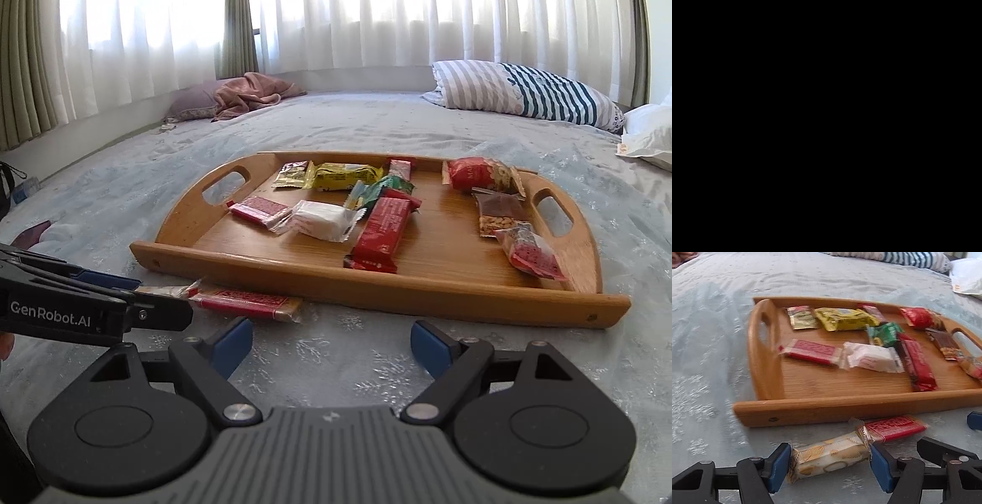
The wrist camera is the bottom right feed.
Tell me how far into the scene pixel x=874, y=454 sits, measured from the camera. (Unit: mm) 125 mm
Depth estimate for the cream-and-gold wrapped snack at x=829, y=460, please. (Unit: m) 0.143 m
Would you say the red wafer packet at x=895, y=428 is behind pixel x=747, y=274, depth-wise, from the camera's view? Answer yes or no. no
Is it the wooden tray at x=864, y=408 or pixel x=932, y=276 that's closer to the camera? the wooden tray at x=864, y=408
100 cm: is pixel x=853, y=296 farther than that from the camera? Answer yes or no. no
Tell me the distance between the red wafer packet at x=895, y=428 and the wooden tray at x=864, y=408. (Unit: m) 0.032 m
